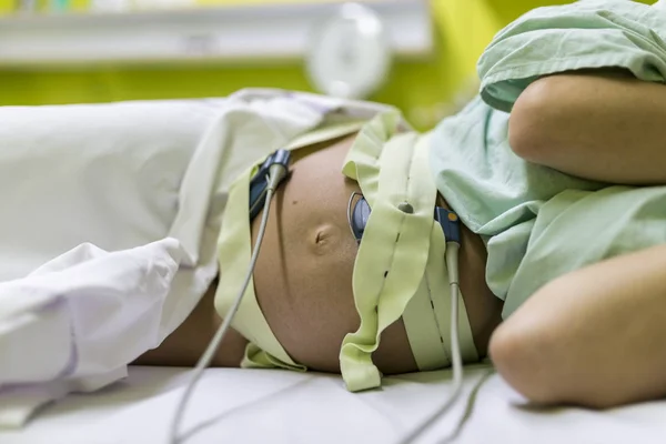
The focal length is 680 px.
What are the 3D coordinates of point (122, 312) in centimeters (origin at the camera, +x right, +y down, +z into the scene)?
(-17, 7, 56)

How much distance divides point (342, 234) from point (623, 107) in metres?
0.26

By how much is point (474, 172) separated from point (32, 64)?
5.83 ft

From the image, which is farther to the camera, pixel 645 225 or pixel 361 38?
pixel 361 38

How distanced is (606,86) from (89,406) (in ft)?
1.52

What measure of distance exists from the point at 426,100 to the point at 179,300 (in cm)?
125

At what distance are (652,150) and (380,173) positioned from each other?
9.6 inches

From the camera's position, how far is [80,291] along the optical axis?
1.72 feet

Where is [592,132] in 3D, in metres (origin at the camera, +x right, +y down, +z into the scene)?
(0.19, -0.07, 0.51)

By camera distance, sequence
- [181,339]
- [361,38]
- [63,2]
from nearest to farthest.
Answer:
[181,339]
[361,38]
[63,2]

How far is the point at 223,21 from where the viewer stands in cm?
188

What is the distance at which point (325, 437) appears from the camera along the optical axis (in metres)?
0.46

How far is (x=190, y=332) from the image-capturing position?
27.9 inches

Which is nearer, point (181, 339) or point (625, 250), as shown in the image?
point (625, 250)

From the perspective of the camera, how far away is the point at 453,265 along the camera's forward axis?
22.9 inches

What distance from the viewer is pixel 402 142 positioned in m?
0.76

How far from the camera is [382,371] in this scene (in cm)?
63

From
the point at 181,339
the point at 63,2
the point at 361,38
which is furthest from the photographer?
the point at 63,2

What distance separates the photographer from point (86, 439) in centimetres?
46

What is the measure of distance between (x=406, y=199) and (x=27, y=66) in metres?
1.80

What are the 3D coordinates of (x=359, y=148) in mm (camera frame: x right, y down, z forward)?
(28, -78, 726)

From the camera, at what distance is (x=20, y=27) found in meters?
2.00

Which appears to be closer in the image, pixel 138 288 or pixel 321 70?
pixel 138 288
